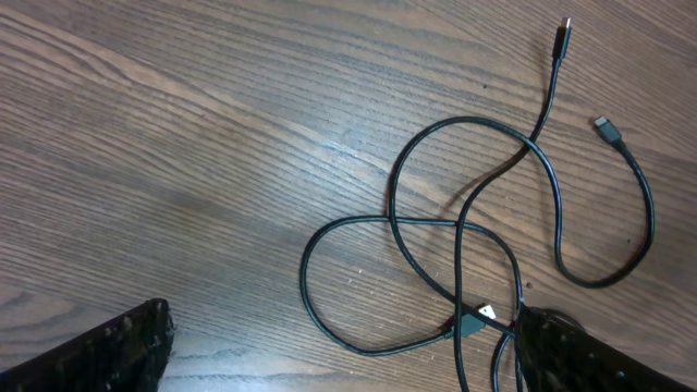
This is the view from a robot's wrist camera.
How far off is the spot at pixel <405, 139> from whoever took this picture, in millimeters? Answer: Close to 275mm.
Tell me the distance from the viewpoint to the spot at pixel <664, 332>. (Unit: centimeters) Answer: Around 34.8cm.
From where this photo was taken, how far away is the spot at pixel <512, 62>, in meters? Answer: About 0.293m.
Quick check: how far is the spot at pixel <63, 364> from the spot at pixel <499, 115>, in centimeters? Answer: Close to 30.5cm.
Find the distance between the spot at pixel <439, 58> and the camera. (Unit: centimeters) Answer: About 27.8cm.
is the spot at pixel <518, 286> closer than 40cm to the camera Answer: yes
